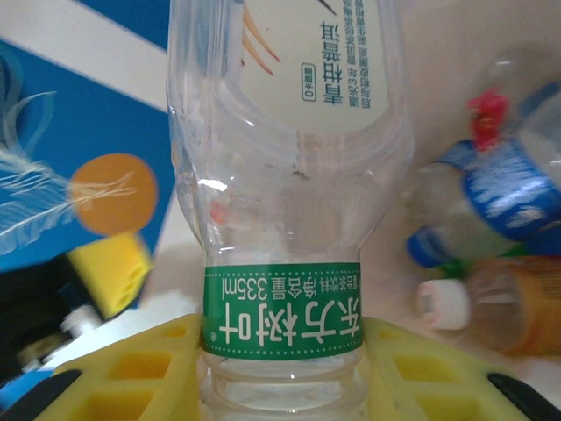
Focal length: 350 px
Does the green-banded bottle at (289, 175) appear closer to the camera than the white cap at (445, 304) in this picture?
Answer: Yes.
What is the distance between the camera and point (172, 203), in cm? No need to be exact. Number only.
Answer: 73
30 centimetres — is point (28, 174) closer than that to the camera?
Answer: No.
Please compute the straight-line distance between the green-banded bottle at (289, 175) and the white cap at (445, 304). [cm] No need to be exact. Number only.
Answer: 17
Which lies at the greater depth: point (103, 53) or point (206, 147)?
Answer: point (103, 53)
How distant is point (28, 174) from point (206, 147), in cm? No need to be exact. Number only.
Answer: 62
